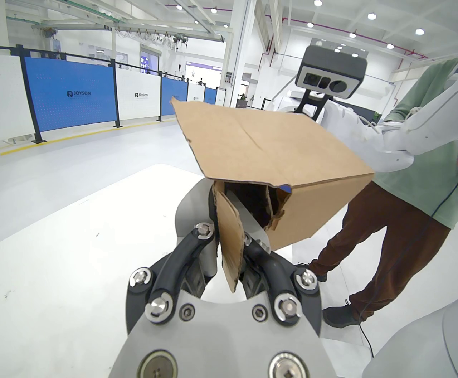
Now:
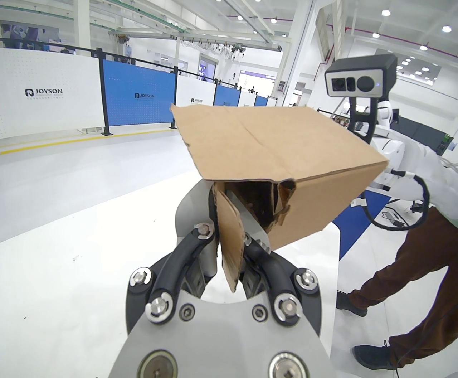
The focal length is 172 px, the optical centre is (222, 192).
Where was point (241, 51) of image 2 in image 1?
[184, 42]
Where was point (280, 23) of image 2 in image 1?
[220, 13]
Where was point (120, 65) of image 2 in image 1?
[48, 62]
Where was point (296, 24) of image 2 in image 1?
[236, 14]
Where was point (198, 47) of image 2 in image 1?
[137, 38]
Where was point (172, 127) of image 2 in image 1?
[117, 126]
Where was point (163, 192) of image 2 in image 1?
[107, 200]
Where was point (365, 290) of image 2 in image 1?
[322, 258]
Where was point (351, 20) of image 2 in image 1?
[287, 10]
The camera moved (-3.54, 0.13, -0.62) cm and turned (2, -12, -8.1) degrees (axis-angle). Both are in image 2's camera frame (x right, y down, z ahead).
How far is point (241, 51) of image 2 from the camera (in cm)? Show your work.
Same point in image 1: (184, 42)
Lens distortion: too large to triangulate
Estimated depth ≈ 568.6 cm
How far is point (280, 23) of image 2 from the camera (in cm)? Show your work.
Same point in image 1: (220, 13)
Lens distortion: too large to triangulate
Estimated depth ≈ 497.5 cm
